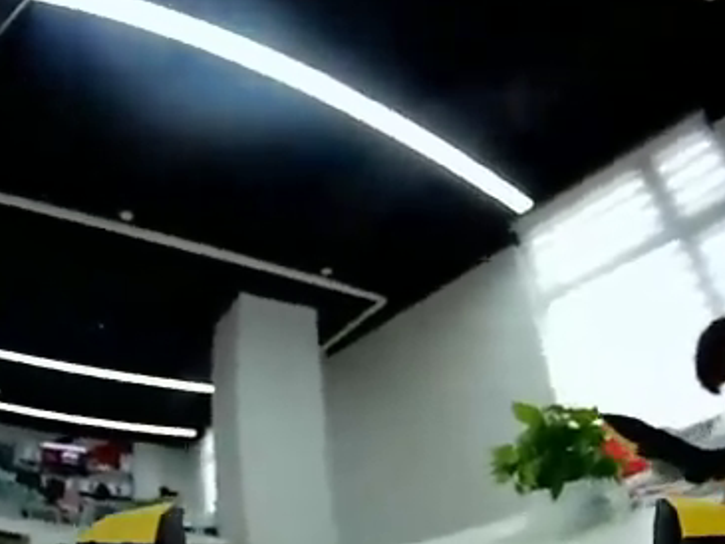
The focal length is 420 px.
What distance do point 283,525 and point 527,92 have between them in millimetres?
3178

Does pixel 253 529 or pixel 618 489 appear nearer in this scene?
pixel 618 489

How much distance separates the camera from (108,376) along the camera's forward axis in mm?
4003

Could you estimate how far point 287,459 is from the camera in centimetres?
277.7

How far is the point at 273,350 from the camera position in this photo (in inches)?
125.49

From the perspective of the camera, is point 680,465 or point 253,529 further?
point 253,529

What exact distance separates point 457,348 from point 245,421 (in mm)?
1675

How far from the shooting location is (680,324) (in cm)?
188.1

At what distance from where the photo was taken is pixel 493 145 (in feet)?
8.16

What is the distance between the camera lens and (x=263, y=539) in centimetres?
234.6

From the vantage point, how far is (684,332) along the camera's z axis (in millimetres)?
1847

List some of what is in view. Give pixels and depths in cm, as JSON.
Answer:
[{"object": "potted plant", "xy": [557, 459], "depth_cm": 88.1}]

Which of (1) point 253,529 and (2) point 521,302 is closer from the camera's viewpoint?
(1) point 253,529

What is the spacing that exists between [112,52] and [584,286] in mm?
3091

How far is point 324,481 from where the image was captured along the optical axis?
2.85 metres

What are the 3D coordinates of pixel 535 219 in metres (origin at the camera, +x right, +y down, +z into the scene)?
(1.260, -0.409, 2.910)

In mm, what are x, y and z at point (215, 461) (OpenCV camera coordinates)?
(-1221, 1478, 2999)

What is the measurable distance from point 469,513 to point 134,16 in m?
3.45
